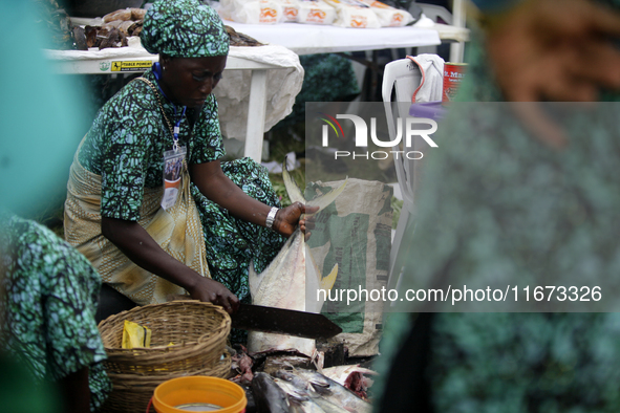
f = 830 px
The id card badge at column 172, row 175 is at a depth of 9 ft.
From the lens, the yellow cloth at column 152, row 218 is about 9 ft away.
Judging by eye, the large knife at column 283, row 322 is 8 ft from the camera.
In this image, the depth of the lanyard at column 173, row 106 is roughly 8 ft.
The spot at column 172, row 333 sits 8 ft from the camera.
Weighing the spot at column 577, row 98 against the spot at column 187, row 91 for camera distance, the nearer is the spot at column 577, row 98.
